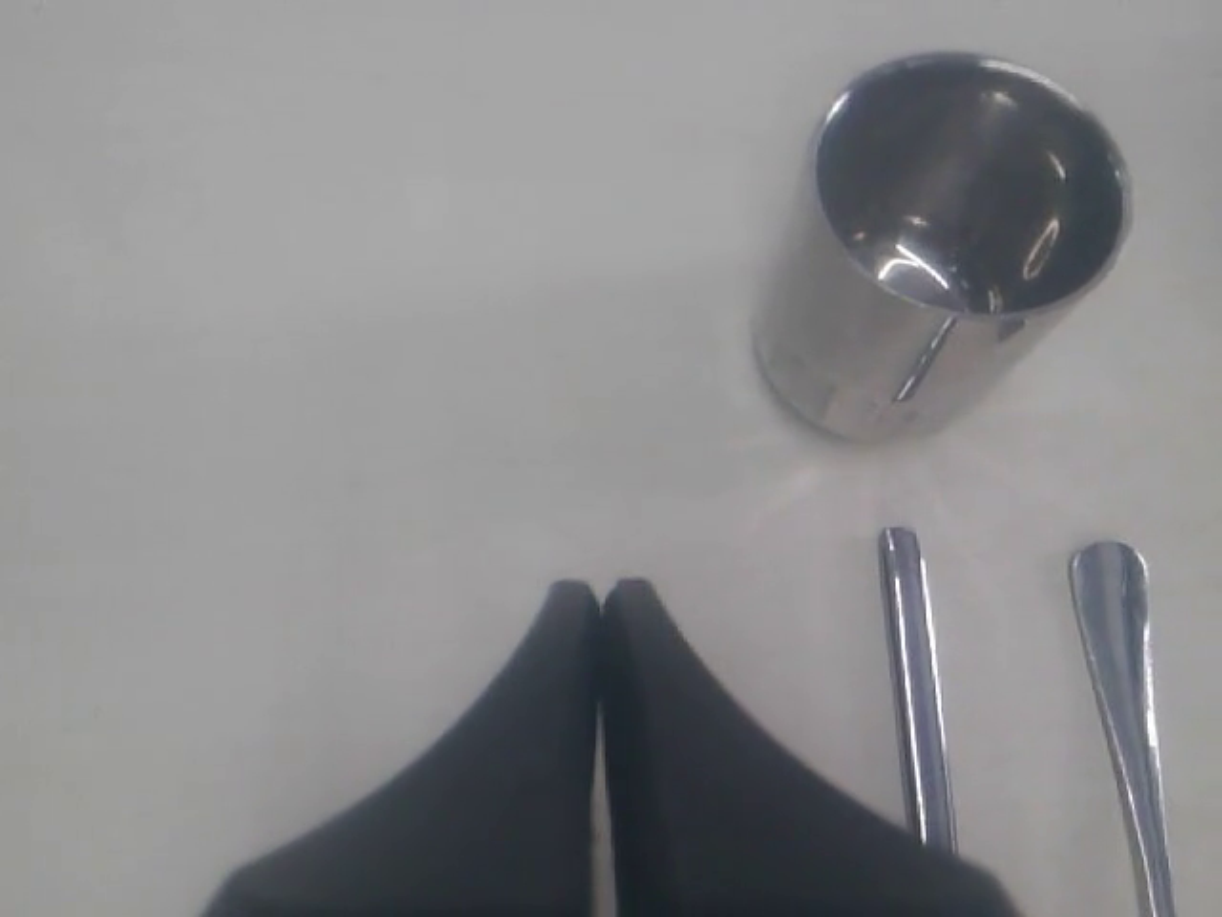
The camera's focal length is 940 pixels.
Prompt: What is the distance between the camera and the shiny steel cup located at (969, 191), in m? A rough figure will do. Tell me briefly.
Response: The camera is separated from the shiny steel cup located at (969, 191) by 0.25 m.

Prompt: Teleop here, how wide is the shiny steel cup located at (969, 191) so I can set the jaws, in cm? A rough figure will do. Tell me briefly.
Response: To grasp the shiny steel cup located at (969, 191), the gripper must open about 7 cm.

